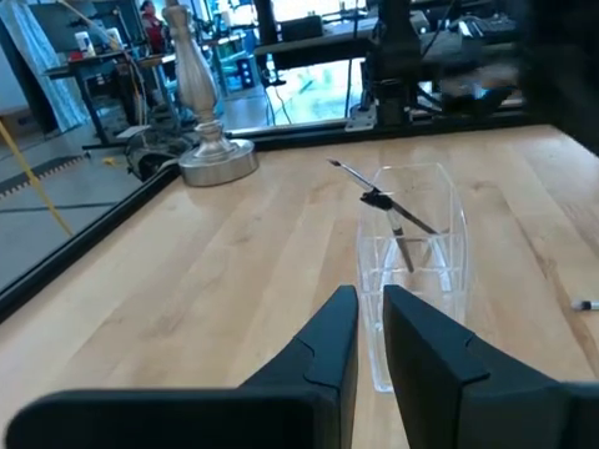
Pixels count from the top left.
whether pixel [519, 272] is farther from the viewer than pixel [101, 43]
(Y/N) N
Checking: how far is pixel [97, 44] from my camera right now? Round it. Say it as you would aloud. three hundred eighty centimetres
How far is pixel [451, 367] from where the picture was taken? Round it. Say it as you would aloud. six centimetres
